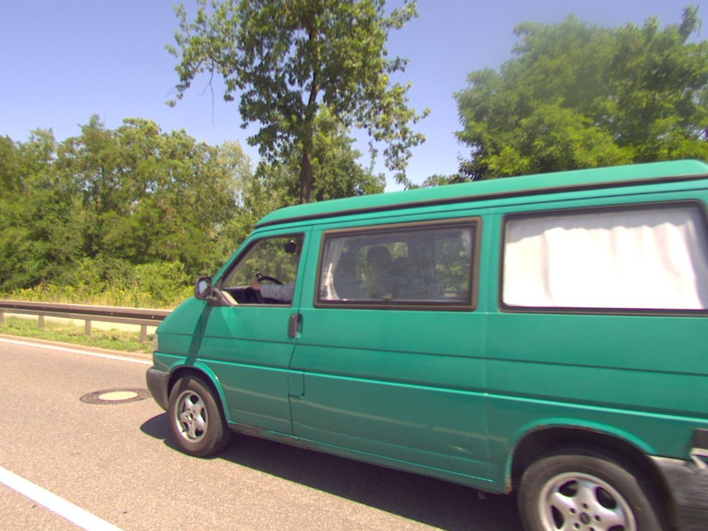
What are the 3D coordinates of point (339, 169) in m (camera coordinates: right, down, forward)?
(-0.74, -4.42, 25.55)

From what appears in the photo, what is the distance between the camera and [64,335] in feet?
38.0

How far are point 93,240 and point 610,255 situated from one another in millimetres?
35043

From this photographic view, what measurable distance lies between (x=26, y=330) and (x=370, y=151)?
987 centimetres

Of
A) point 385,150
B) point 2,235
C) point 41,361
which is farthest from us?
point 2,235

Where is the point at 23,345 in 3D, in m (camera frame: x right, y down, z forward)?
(-6.91, 1.62, 10.75)

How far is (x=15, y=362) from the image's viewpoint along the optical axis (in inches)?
340

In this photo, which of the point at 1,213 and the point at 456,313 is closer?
the point at 456,313

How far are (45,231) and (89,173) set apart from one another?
4.44 m

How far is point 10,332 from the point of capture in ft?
39.5

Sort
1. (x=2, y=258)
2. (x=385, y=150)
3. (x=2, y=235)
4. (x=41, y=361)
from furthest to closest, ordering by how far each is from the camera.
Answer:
(x=2, y=235) > (x=2, y=258) > (x=41, y=361) > (x=385, y=150)

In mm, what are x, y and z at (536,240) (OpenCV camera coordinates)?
(917, -123, 2824)

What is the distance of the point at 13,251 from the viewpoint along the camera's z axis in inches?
1238

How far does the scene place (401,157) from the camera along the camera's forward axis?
8.41 meters

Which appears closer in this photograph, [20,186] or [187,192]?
[187,192]

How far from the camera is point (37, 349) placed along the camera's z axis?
10174 millimetres

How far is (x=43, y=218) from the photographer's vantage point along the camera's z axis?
33.2m

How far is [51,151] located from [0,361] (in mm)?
31907

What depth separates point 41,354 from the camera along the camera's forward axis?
378 inches

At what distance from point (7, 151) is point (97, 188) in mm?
7880

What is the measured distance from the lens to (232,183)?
36292mm

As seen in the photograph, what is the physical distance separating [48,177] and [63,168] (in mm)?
3012

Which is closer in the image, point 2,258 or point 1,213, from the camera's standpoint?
point 2,258
